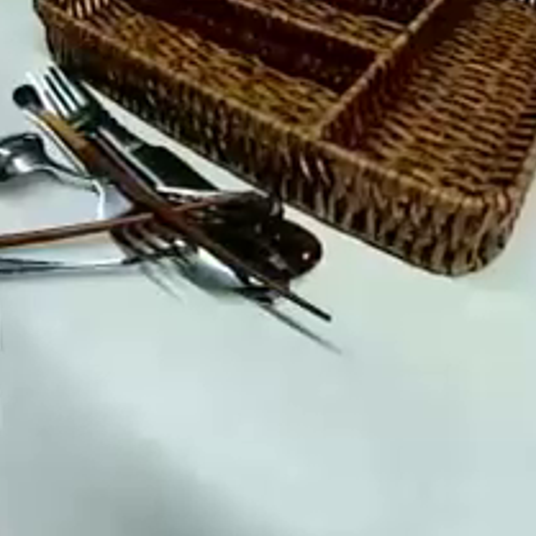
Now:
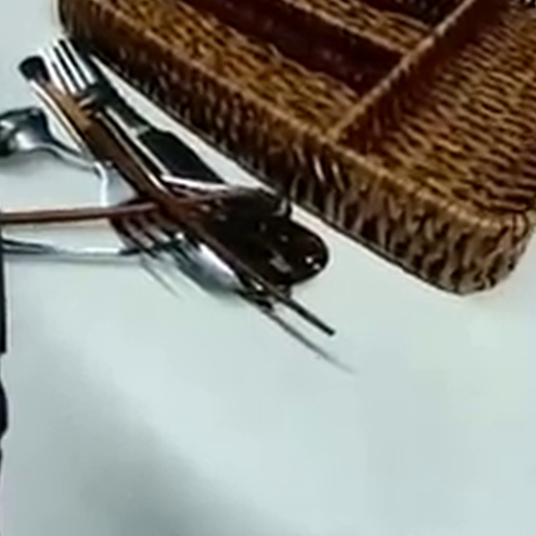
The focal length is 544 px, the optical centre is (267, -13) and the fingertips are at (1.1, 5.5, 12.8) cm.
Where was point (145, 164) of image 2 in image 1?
[140, 177]
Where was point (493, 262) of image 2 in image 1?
[481, 241]
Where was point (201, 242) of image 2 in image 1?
[199, 246]
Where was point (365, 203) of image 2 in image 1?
[352, 196]
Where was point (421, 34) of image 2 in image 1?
[395, 33]
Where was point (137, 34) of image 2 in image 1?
[123, 55]
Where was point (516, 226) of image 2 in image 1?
[498, 203]
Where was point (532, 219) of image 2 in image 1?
[514, 195]
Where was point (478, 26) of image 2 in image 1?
[452, 22]
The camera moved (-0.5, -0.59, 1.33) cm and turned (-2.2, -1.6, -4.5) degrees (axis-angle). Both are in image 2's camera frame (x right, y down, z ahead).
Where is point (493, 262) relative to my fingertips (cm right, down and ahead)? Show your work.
In image 1: (481, 241)
Lens distortion: too large to triangulate
Depth by eye ≈ 19.1 cm
Right of the camera ≈ 9.4 cm
Down from the camera ≈ 11.5 cm
From the fingertips = (right, down, depth) − fingertips = (9.4, 11.5, 19.1) − (1.1, 5.5, 12.8) = (8.3, 6.0, 6.3) cm
If I closed now, would that point be between the fingertips? no
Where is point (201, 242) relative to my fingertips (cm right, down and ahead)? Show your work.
In image 1: (199, 246)
Lens distortion: significant, but it mostly cancels in the depth
With the camera's turn undone = (199, 246) rotated by (2.2, 1.6, 4.5) degrees = (197, 215)
Disparity in y = 215 − 242 = -27 px
Pixels from centre = 215 − (-13) = 228 px
Depth = (focal length × move down − pixels from centre × move ahead) ÷ disparity = (544 × (-0.59) − 228 × 1.33) ÷ (-27) = (-320.96 − 303.24) ÷ (-27) = -624.2 ÷ (-27) = 23.1 cm
Right of the camera ≈ -3.1 cm
Down from the camera ≈ 11.8 cm
From the fingertips = (right, down, depth) − fingertips = (-3.1, 11.8, 23.1) − (1.1, 5.5, 12.8) = (-4.2, 6.3, 10.3) cm
If I closed now, would that point be between the fingertips? no
